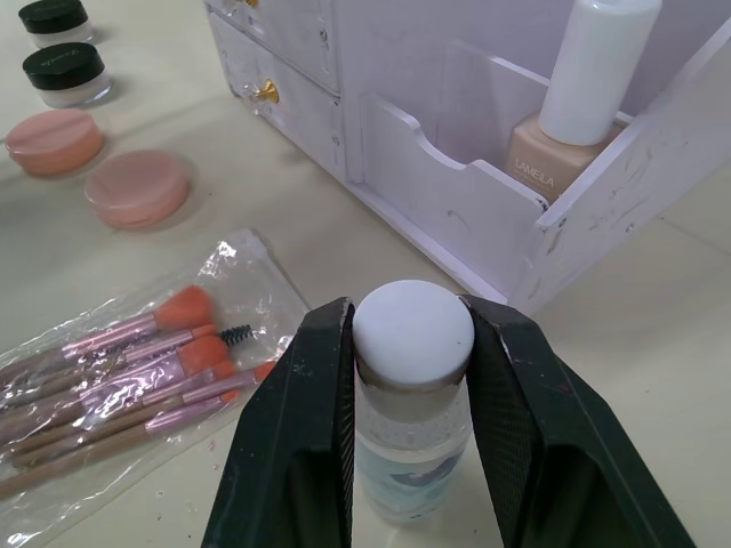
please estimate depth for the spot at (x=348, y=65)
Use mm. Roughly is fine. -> About 194mm
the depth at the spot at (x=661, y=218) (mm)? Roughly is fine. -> About 241mm
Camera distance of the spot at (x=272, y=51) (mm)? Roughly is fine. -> About 242mm
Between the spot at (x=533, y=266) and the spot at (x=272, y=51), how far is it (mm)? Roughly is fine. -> About 180mm
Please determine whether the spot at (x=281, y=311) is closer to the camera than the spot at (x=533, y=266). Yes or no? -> No
